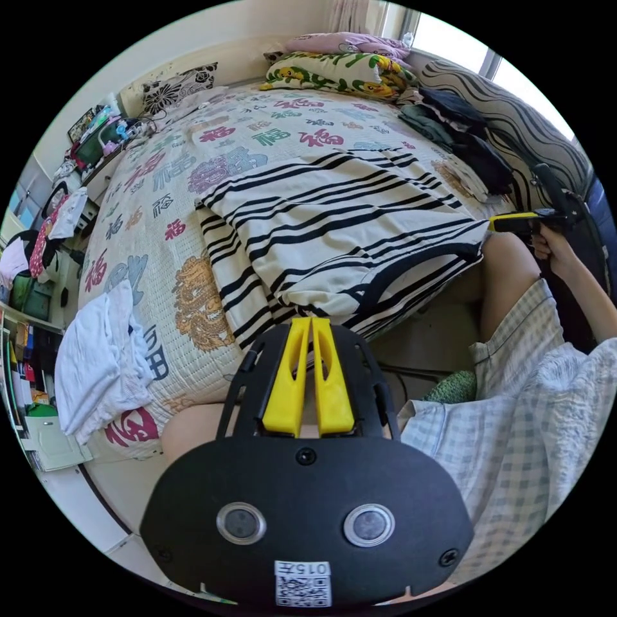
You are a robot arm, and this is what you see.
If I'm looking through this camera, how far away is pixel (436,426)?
15.5 centimetres.
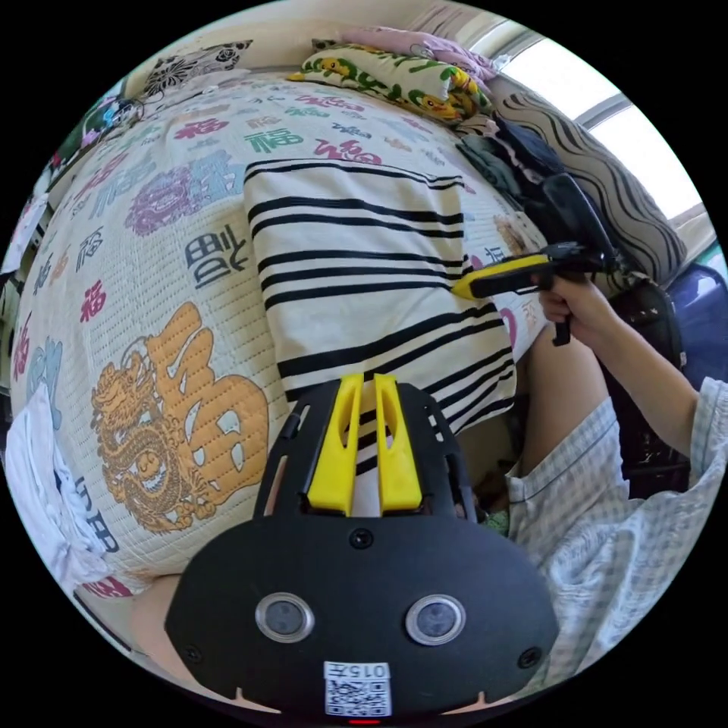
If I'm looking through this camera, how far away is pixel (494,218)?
33.6 centimetres.
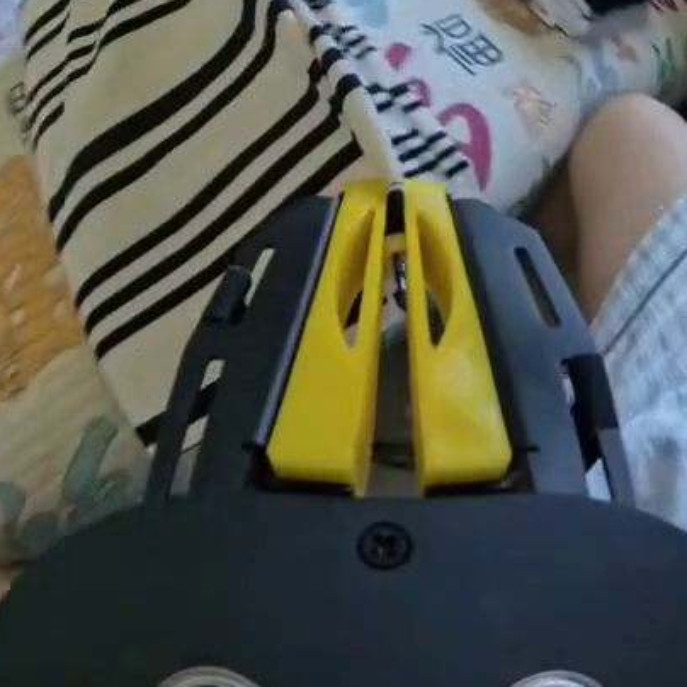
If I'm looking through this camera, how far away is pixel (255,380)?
8.0 centimetres.
